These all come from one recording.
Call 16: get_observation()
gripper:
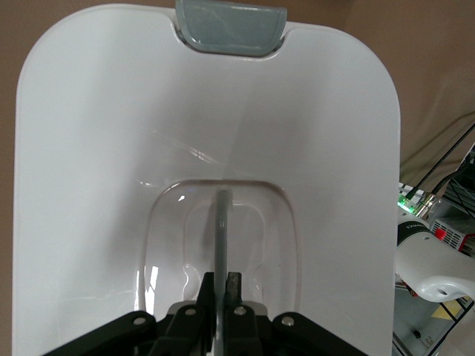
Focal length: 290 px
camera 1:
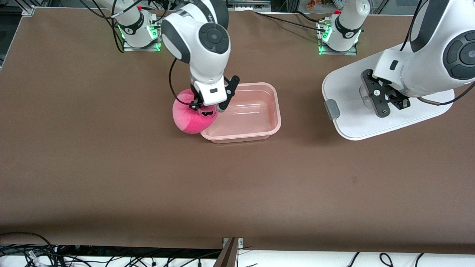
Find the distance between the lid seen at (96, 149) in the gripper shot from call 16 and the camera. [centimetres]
The camera is 17.8 cm from the lid seen at (96, 149) in the gripper shot from call 16.
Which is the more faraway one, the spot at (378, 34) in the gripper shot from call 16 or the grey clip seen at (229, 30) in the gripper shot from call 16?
The farther one is the spot at (378, 34) in the gripper shot from call 16.
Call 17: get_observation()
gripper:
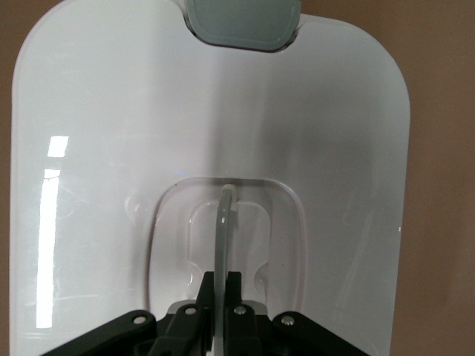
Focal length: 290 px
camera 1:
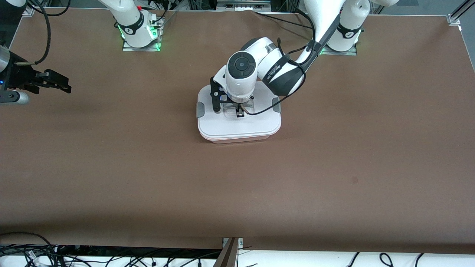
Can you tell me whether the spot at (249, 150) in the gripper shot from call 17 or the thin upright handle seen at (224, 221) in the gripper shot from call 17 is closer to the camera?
The thin upright handle seen at (224, 221) in the gripper shot from call 17 sits closer.
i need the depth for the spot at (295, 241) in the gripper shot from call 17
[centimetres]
Maybe 23.4 cm.
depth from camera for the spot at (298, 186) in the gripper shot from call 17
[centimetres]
I'd estimate 22.9 cm.
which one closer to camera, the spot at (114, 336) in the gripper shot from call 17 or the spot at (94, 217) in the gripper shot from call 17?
The spot at (114, 336) in the gripper shot from call 17 is closer.
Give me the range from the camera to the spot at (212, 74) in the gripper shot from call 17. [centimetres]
20.4 cm, roughly.
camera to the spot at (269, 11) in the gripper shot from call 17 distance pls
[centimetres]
That's 20.8 cm.
